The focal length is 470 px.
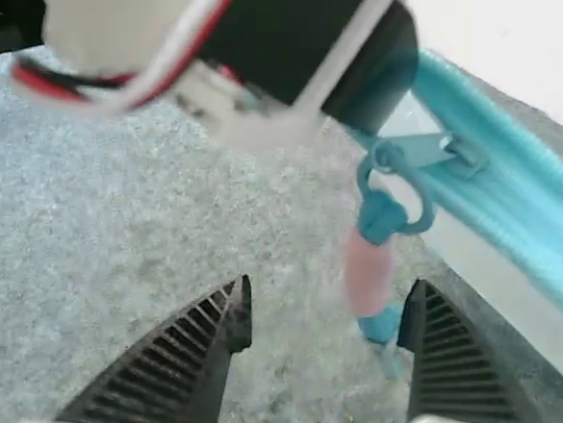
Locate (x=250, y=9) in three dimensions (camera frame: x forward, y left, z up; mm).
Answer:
(68, 5, 30)

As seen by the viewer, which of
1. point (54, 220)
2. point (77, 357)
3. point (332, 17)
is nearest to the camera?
point (332, 17)

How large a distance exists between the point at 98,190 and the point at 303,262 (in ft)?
0.546

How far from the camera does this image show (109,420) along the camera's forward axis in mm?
79

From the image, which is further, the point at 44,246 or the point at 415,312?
the point at 44,246

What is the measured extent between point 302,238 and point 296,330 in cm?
7.2

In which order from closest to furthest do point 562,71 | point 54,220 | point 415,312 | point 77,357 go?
point 415,312 → point 77,357 → point 54,220 → point 562,71

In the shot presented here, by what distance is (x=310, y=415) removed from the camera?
0.832 feet

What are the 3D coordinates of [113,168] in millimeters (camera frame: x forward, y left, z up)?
(373, 133, 34)

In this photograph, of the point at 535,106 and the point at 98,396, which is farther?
the point at 535,106

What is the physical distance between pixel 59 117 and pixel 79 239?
5.73 inches

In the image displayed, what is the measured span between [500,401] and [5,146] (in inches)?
16.22

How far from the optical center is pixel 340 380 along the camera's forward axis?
0.265 metres

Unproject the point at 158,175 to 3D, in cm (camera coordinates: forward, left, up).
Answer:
(36.9, 9.7, 2.8)

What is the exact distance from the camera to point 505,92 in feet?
1.529

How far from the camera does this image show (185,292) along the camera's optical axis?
301 millimetres

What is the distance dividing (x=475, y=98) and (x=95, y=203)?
291mm

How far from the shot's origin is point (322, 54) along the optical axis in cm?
7.6

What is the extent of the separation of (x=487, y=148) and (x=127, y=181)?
0.290m

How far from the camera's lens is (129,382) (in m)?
0.088

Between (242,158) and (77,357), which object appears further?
(242,158)

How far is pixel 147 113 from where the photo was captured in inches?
16.46

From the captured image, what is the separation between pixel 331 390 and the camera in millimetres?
262
